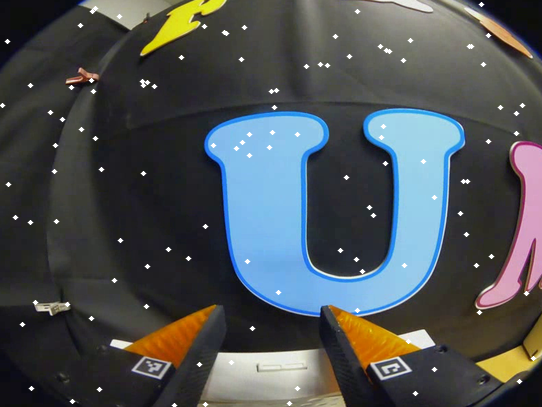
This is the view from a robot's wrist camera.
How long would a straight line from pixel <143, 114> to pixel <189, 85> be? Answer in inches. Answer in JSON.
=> {"result_in": 4.8}
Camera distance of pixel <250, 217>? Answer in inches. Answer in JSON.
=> {"result_in": 11.0}
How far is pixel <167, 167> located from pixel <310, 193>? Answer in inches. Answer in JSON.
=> {"result_in": 9.7}
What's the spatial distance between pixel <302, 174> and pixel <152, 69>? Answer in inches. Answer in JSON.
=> {"result_in": 15.8}
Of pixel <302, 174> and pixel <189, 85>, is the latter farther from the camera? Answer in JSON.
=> {"result": true}
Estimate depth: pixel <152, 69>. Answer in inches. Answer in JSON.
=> {"result_in": 12.7}
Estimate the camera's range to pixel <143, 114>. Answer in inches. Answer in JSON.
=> {"result_in": 13.8}
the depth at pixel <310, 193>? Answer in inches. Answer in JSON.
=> {"result_in": 10.1}
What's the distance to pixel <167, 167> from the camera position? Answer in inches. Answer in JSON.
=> {"result_in": 13.5}
